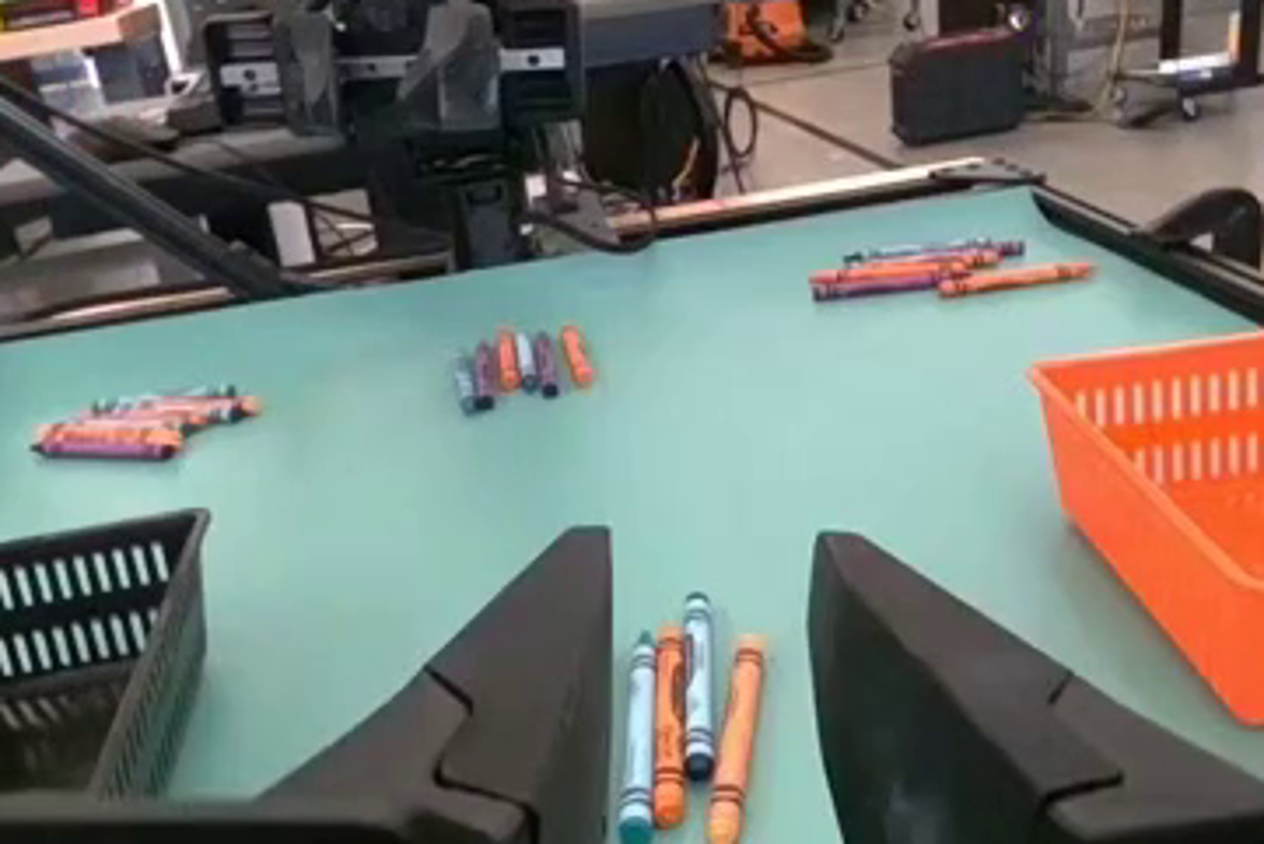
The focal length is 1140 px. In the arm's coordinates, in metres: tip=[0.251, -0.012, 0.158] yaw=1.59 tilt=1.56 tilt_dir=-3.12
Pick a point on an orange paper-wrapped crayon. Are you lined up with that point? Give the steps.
Orange paper-wrapped crayon: at (730, 796)
Spot straight below the gripper: below the picture
Error right in the picture ≈ 0.002 m
Error up in the picture ≈ 0.154 m
Picture right, in the arm's axes = (cos(yaw), sin(yaw)) = (cos(1.59), sin(1.59)) = (-0.019, 1.000)
Picture up, in the arm's axes = (-sin(yaw), cos(yaw)) = (-1.000, -0.019)
Move = error right * picture right + error up * picture up = 0.002 * (-0.019, 1.000) + 0.154 * (-1.000, -0.019) = (-0.154, -0.001) m
New position = tip + move = (0.251, -0.012) + (-0.154, -0.001) = (0.097, -0.013) m
Length of the move = sqrt((-0.154)^2 + (-0.001)^2) = 0.154 m
Lined up (within 0.02 m)? 0.154 >= 0.02, so no
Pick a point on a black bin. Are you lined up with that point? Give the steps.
Black bin: at (5, 677)
Spot straight below the gripper: below the picture
Error right in the picture ≈ -0.246 m
Error up in the picture ≈ 0.244 m
Picture right, in the arm's axes = (cos(yaw), sin(yaw)) = (cos(1.59), sin(1.59)) = (-0.019, 1.000)
Picture up, in the arm's axes = (-sin(yaw), cos(yaw)) = (-1.000, -0.019)
Move = error right * picture right + error up * picture up = -0.246 * (-0.019, 1.000) + 0.244 * (-1.000, -0.019) = (-0.239, -0.251) m
New position = tip + move = (0.251, -0.012) + (-0.239, -0.251) = (0.012, -0.263) m
Length of the move = sqrt((-0.239)^2 + (-0.251)^2) = 0.347 m
Lined up (within 0.02 m)? 0.347 >= 0.02, so no
